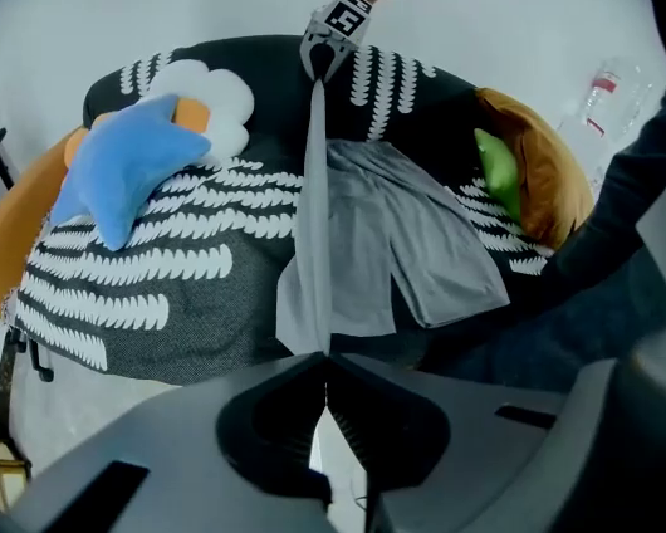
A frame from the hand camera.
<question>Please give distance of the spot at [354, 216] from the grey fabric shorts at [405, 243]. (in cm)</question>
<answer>Approx. 9.4 cm.</answer>
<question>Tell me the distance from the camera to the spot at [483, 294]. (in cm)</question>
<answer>Approx. 26.5 cm.</answer>
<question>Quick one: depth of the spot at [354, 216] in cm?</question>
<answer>Approx. 31.6 cm.</answer>
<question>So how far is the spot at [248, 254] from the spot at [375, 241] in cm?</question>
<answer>Approx. 18.6 cm.</answer>
